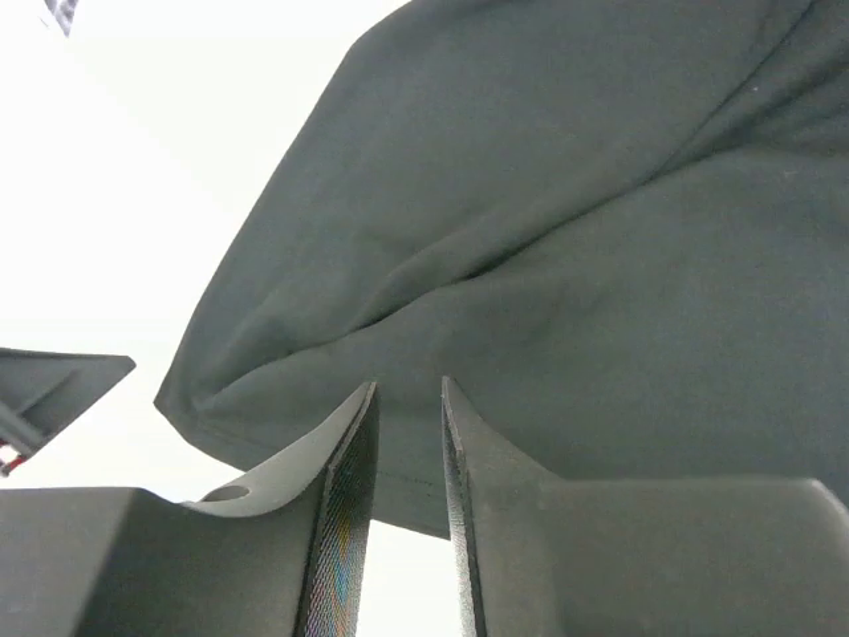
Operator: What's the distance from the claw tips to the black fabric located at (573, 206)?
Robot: The black fabric located at (573, 206) is 13.9 centimeters away.
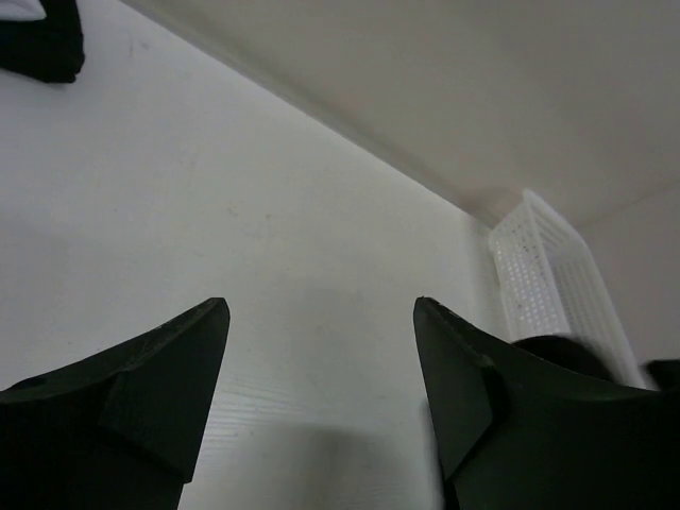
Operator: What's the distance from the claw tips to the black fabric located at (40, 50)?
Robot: The black fabric located at (40, 50) is 33.4 centimeters away.
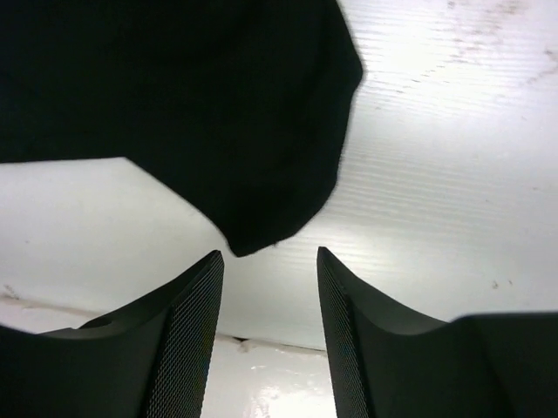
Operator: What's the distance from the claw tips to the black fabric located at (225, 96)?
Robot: The black fabric located at (225, 96) is 13.0 centimeters away.
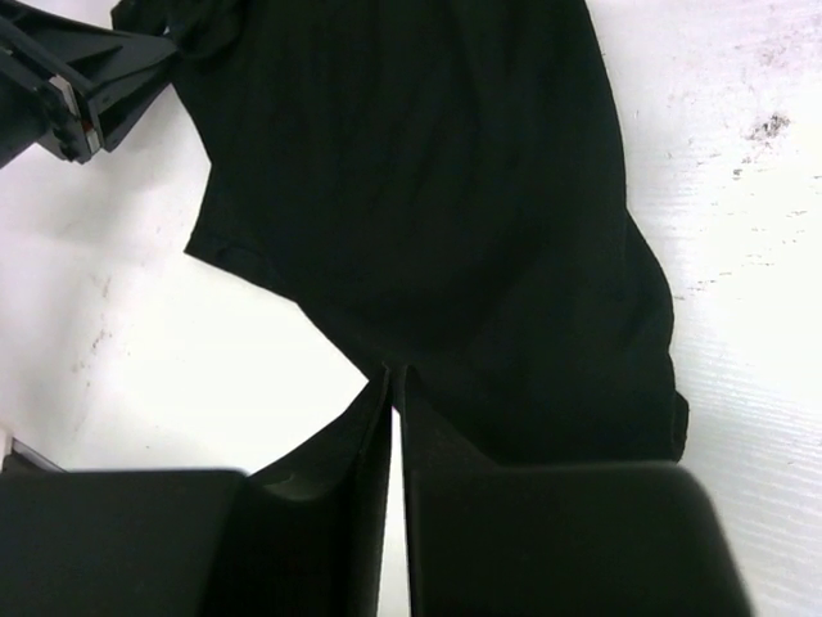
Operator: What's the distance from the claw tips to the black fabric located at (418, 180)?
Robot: The black fabric located at (418, 180) is 13.1 centimeters away.
